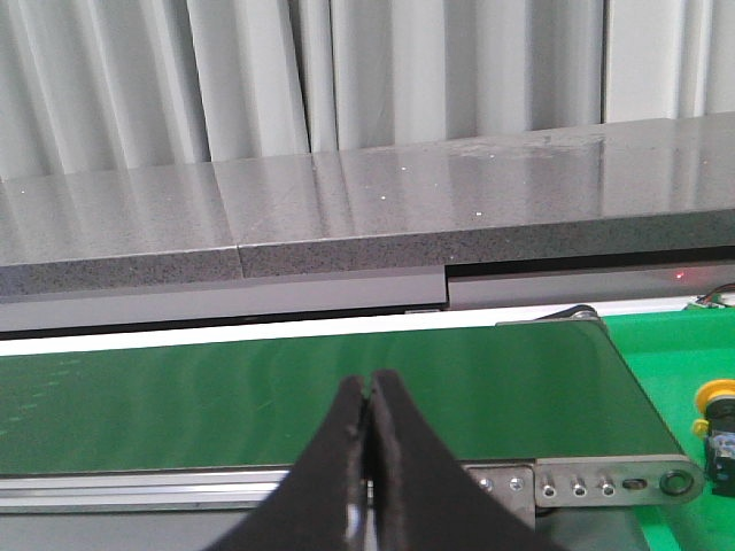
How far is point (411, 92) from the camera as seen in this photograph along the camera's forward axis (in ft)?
3.836

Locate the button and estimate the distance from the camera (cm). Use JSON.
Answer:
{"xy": [718, 419], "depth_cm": 36.1}

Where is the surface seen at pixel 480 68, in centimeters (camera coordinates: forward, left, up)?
(115.9, -23.8, 39.5)

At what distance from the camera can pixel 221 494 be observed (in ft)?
1.029

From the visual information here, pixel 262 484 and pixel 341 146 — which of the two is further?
pixel 341 146

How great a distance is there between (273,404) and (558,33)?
100.4 centimetres

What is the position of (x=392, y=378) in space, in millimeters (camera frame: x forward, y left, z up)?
(108, -5, -22)

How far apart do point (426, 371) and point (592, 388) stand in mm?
102

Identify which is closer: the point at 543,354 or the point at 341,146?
the point at 543,354

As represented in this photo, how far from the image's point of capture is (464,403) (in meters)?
0.342

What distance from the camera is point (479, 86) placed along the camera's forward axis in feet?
3.856

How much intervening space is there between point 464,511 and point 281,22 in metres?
1.177

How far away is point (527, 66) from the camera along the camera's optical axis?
43.11 inches

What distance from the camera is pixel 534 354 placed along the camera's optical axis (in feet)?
1.267

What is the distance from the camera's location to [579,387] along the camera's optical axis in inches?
13.60

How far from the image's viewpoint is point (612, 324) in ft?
1.611

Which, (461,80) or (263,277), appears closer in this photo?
(263,277)

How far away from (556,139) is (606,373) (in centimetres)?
75.5
